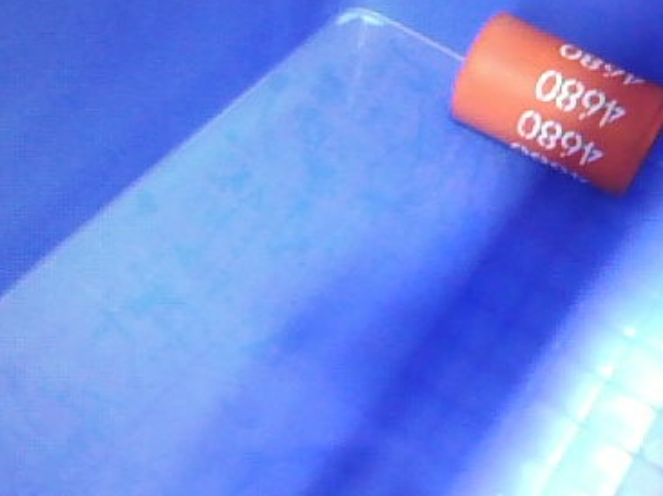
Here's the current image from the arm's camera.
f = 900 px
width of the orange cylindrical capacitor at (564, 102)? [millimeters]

The orange cylindrical capacitor at (564, 102): about 41 millimeters.

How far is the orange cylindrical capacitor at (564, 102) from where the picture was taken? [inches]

Maybe 12.8 inches.

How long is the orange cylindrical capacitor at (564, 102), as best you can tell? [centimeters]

7.5 centimeters end to end.

